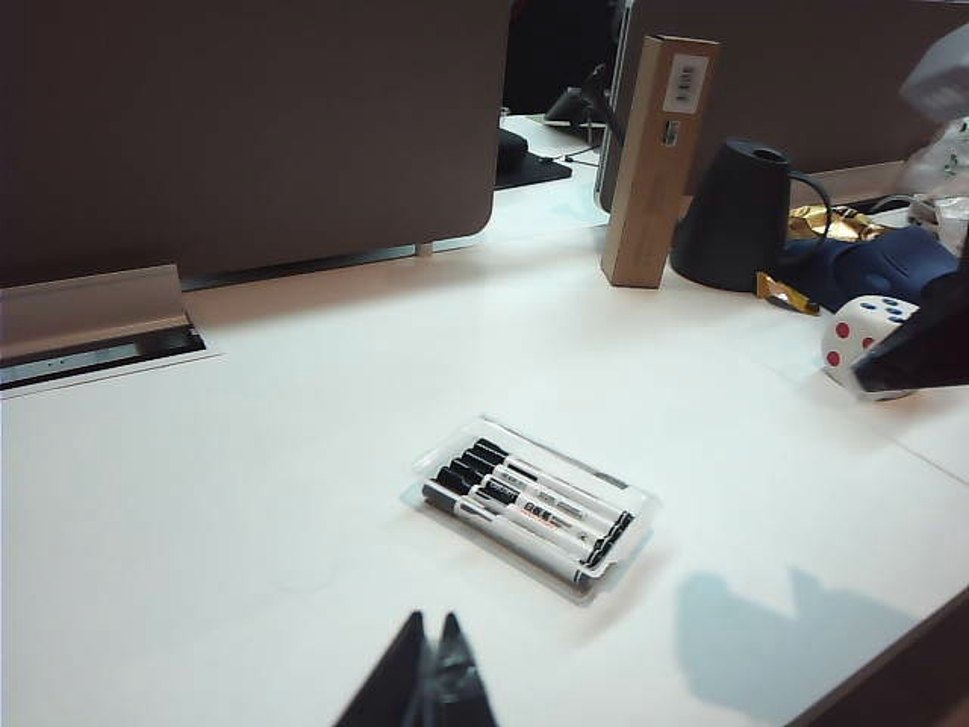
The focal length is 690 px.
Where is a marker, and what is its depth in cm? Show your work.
Position in the image: (539, 552)
Edges: (425, 486), (588, 579)
Span in pixels = √((588 − 425)² + (579 − 486)²) = 188 px
Actual span ≈ 14.1 cm
Distance from the camera = focal length × actual span ÷ span in pixels = 690 × 14.1 ÷ 188 = 51.8 cm
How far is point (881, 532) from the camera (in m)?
0.544
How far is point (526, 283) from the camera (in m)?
0.907
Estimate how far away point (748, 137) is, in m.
1.132
